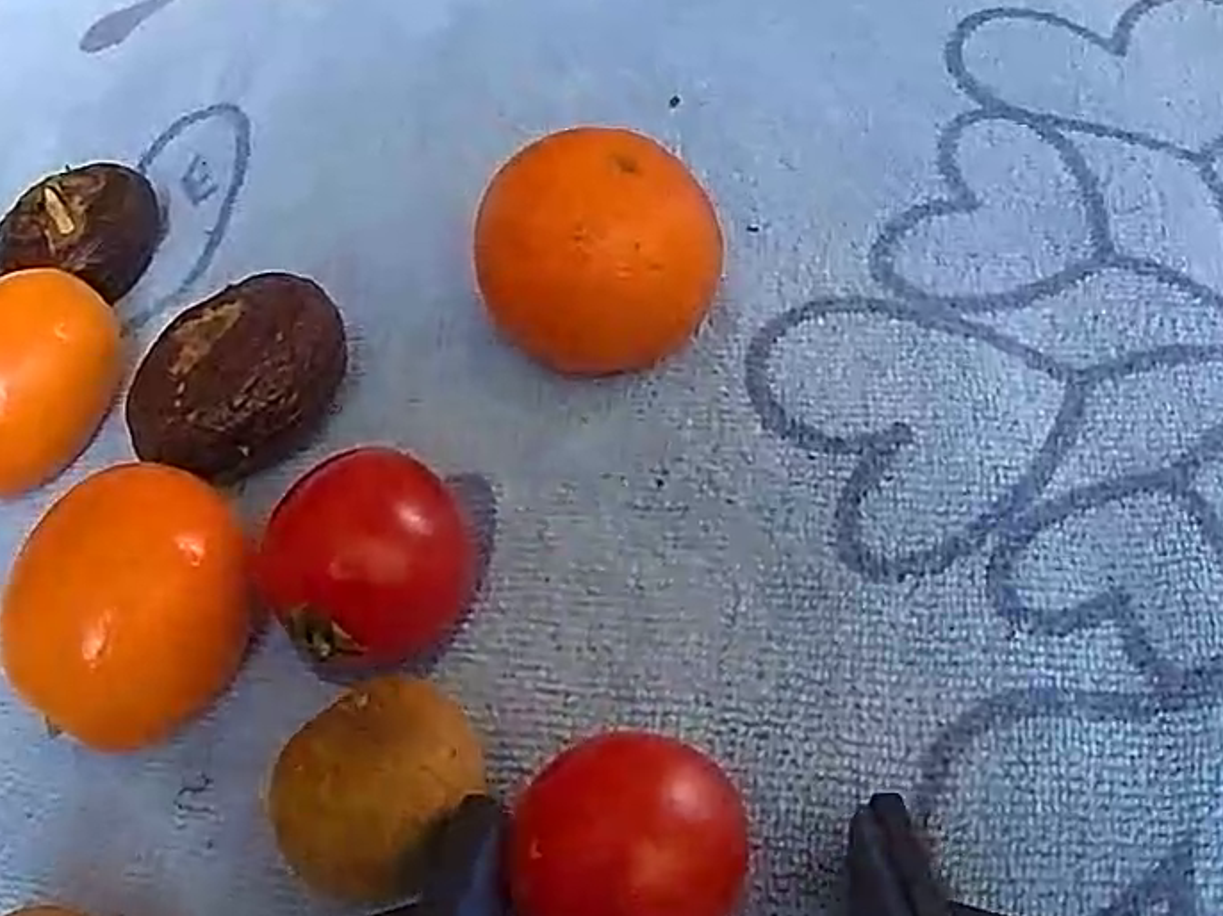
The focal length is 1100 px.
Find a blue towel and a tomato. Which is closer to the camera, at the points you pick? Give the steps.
Blue towel: at (1134, 460), depth ≈ 14.8 cm
Tomato: at (630, 847), depth ≈ 11.0 cm
Compare the depths: 11.0 < 14.8
Closer: tomato
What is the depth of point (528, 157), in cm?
16.1
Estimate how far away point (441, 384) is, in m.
0.178
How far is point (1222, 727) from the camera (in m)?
0.124
